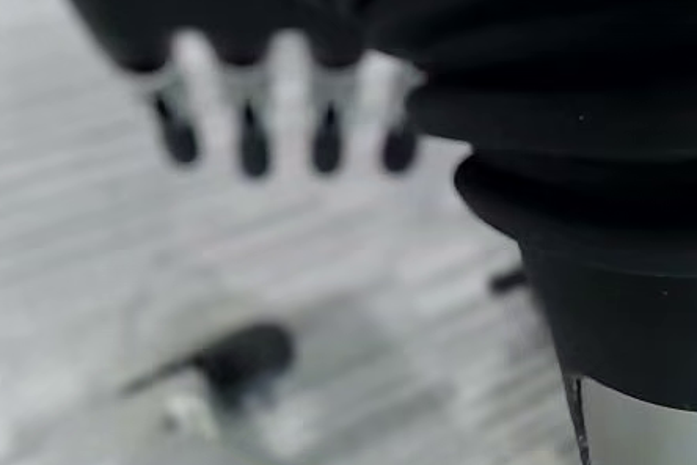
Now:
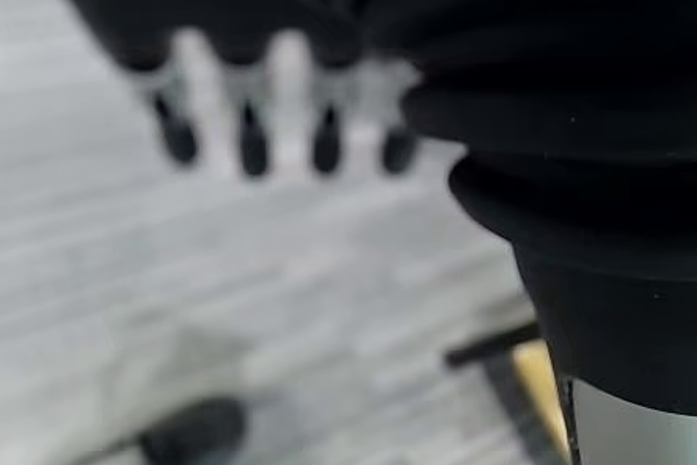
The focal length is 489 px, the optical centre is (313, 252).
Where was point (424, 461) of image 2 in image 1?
[471, 381]
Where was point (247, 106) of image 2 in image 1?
on the gripper
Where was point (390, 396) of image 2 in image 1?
[435, 319]
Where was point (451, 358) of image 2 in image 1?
[496, 284]
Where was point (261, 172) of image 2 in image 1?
on the gripper
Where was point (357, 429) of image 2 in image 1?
[403, 351]
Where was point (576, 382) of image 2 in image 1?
on the gripper
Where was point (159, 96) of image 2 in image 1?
on the gripper
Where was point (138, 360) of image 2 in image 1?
[184, 286]
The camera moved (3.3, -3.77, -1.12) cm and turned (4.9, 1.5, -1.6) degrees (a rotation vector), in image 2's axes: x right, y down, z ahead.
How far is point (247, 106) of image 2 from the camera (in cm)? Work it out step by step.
Same point in image 1: it moves with the camera, so can't triangulate
Depth by eye ≈ 14.9 cm
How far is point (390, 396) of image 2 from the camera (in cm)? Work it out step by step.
Same point in image 1: (435, 319)
Lens distortion: small
Corrected for the turn = (435, 319) rotated by (-4.9, -1.5, 1.6) degrees = (421, 365)
Parallax in x = 421 - 390 = 31 px
Pixels from centre = 421 - 313 = 108 px
Depth = (focal length × move right - pixels from centre × move ahead) / parallax = (489 × 3.3 - 108 × (-1.12)) / 31 = (1613.7 - (-120.96)) / 31 = 1734.66 / 31 = 56.0 cm
